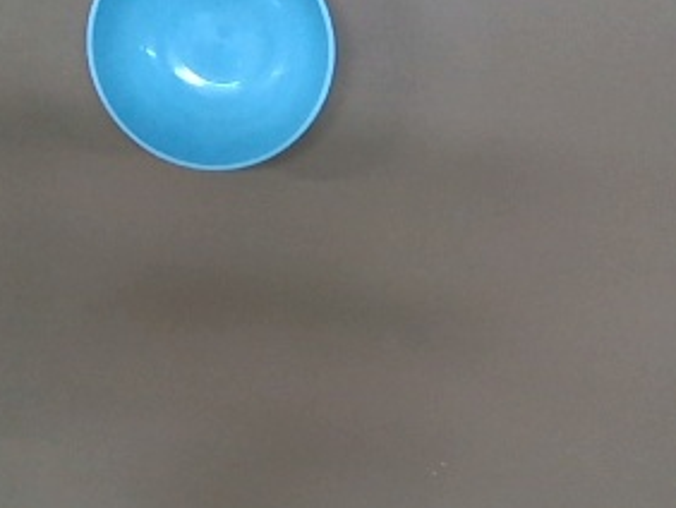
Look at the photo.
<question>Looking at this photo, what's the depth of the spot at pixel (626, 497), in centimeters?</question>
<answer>Looks like 66.5 cm.</answer>
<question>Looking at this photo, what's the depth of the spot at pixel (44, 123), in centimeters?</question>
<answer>Looks like 56.8 cm.</answer>
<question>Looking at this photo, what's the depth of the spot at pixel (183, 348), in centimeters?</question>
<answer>Looks like 62.1 cm.</answer>
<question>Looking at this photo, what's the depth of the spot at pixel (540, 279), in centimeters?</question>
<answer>Looks like 60.8 cm.</answer>
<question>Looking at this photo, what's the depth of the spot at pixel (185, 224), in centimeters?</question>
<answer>Looks like 59.2 cm.</answer>
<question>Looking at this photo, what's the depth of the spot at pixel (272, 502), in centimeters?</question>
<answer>Looks like 66.1 cm.</answer>
